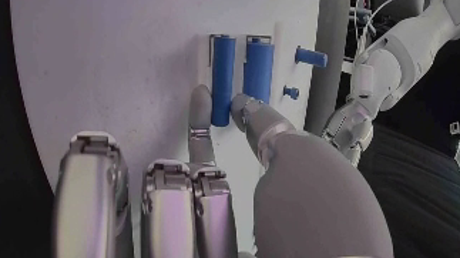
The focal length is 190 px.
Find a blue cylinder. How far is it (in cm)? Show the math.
Location: (258, 54)
Edge pixels: (244, 69), (271, 72)
Size in the image = √((271 − 244)² + (72 − 69)²) = 27 px
True size ≈ 2.3 cm
Depth = focal length × true size ÷ size in the image = 190 × 2.3 ÷ 27 = 16.2 cm
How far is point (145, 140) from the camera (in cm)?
12.1
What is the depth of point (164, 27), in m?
0.11
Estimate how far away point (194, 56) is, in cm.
13.4
